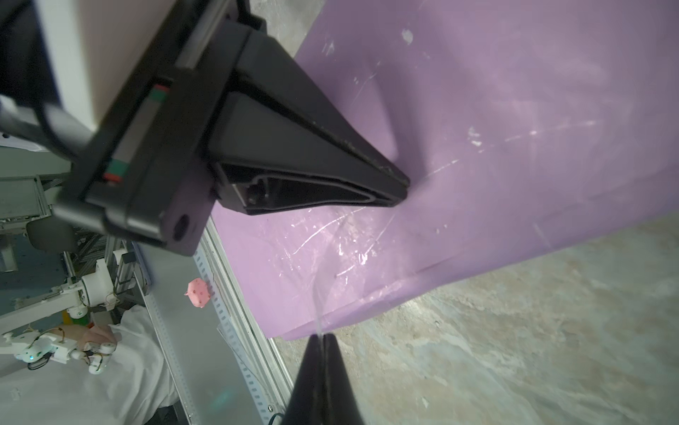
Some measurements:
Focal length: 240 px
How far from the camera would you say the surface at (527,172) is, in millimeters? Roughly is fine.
80
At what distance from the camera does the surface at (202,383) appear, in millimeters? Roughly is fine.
531
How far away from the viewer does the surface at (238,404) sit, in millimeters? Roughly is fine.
435
